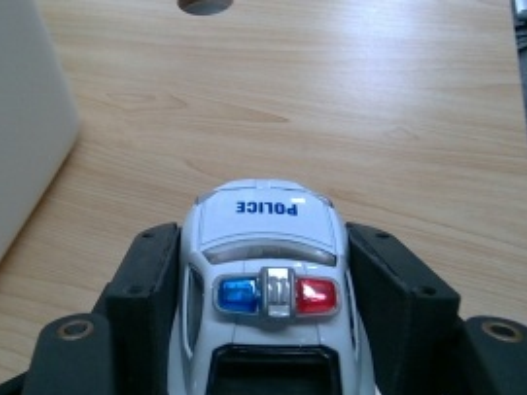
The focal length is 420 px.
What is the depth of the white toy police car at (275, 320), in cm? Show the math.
Physical size ≈ 3.8 cm
Edges: (176, 318), (361, 322)
Apparent size = √((361 - 176)² + (322 - 318)²) = 185 px
Distance = focal length × physical size / apparent size = 420 × 3.8 / 185 = 8.6 cm
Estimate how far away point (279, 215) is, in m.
0.093
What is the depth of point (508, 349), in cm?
6.4
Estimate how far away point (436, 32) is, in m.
0.330
